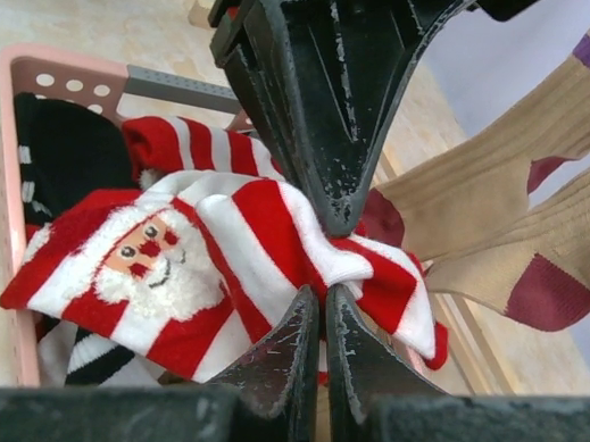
Prompt: Report the depth value at the surface at (17, 27). Use m. Roughly is fine. Return JSON.
Response: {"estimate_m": 0.38}

Prompt: closest to cam between the surface at (454, 100) and the surface at (46, 131)? Return JSON.
Response: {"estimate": "surface at (46, 131)"}

Prompt: What's the straight distance from the surface at (293, 245) over to the surface at (252, 103) in m? Roughly is fine. Return JSON.
Response: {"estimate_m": 0.07}

